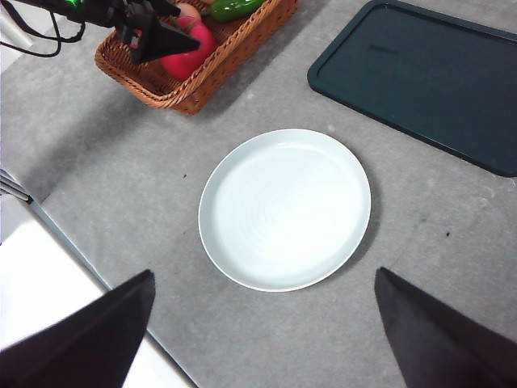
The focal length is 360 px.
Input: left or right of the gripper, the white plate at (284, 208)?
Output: Right.
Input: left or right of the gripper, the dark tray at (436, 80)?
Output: Right.
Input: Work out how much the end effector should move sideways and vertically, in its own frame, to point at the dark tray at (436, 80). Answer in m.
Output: Right 0.192 meters, up 0.041 meters.
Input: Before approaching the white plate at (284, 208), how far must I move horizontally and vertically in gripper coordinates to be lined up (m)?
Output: Right 0.021 meters, down 0.087 meters.
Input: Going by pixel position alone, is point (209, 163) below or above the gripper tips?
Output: Above.
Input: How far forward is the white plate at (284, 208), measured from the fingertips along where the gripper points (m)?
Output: Roughly 0.257 meters.
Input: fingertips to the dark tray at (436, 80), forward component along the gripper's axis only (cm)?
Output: Roughly 32.3 centimeters.
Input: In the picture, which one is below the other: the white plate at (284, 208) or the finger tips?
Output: The finger tips.
